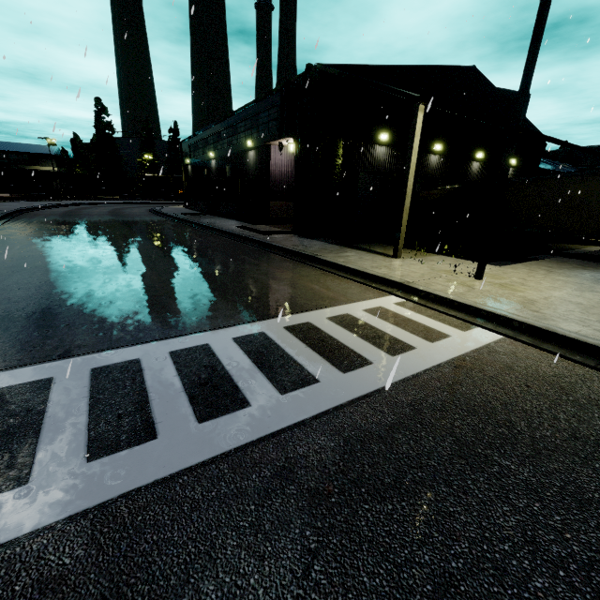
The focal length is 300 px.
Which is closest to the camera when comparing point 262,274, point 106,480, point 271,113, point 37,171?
point 106,480

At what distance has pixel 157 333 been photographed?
17.9 feet

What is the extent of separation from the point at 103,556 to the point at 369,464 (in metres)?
2.26

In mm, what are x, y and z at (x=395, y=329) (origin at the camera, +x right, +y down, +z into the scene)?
(1922, 596, 6059)

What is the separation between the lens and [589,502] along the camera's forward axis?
8.79ft

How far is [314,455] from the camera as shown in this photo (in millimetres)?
3045

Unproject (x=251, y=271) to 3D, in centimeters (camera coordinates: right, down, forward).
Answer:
(-162, -96, 1006)

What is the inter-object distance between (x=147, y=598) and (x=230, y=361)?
114 inches

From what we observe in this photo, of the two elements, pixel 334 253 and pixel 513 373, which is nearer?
pixel 513 373

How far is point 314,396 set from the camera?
3.94 m

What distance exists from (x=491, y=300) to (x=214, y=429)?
6971 millimetres

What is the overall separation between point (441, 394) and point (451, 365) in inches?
36.4

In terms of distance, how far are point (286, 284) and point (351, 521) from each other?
22.2 ft

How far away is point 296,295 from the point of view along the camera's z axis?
781 centimetres

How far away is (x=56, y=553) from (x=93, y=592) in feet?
1.47

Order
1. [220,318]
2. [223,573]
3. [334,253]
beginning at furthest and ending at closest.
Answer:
[334,253]
[220,318]
[223,573]

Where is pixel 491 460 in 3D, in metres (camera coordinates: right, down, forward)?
(1.96, 1.64, 3.07)

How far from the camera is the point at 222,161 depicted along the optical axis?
86.3ft

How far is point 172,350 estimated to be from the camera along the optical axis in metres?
4.93

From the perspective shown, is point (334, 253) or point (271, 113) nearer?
point (334, 253)

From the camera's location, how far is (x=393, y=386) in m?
4.21

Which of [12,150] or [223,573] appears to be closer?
[223,573]

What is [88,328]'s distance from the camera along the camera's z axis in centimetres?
554
